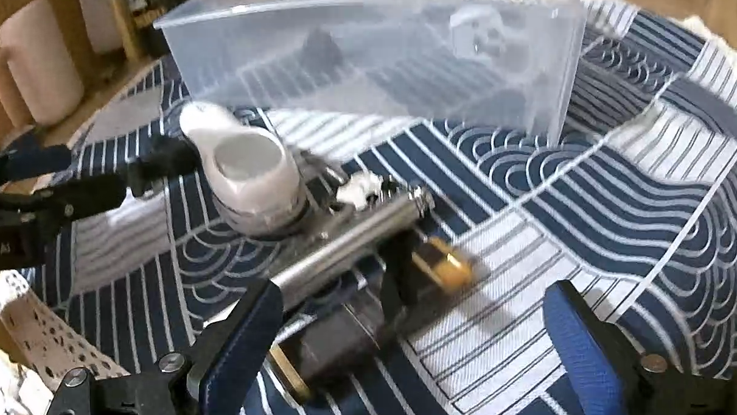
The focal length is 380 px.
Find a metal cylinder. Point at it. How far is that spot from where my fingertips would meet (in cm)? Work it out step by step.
Where the fingertips would meet: at (415, 291), depth ~ 12.9 cm
Metal cylinder: at (318, 267), depth ~ 13.5 cm
Forward = object depth - fingertip depth = 13.5 - 12.9 = 0.6 cm
Right of the fingertips ~ -3.6 cm
Down from the fingertips ~ -0.7 cm
Straight-line distance = sqrt(forward**2 + right**2 + down**2) = sqrt(0.6**2 + (-3.6)**2 + (-0.7)**2) = 3.7 cm
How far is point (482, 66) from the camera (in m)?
0.17
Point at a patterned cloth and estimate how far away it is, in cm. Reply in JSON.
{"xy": [663, 203], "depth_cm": 14.8}
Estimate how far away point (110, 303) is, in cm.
13.3
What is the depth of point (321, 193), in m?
0.18
